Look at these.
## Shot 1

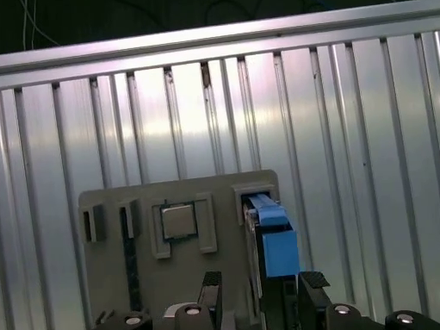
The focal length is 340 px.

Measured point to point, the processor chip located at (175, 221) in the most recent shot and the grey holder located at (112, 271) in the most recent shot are 85mm apart.
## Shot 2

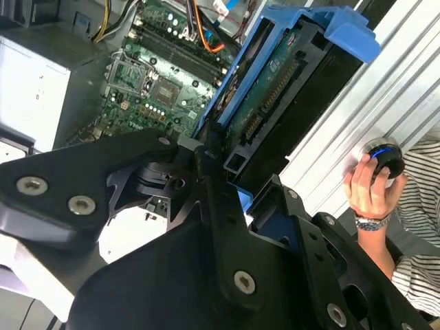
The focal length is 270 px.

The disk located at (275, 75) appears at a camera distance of 124mm.
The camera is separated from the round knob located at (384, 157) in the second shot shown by 478mm.
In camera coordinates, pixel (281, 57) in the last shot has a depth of 126mm.
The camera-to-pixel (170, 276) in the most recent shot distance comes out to 64mm.
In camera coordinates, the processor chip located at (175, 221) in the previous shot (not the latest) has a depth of 350mm.
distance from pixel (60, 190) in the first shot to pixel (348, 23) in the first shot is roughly 361mm
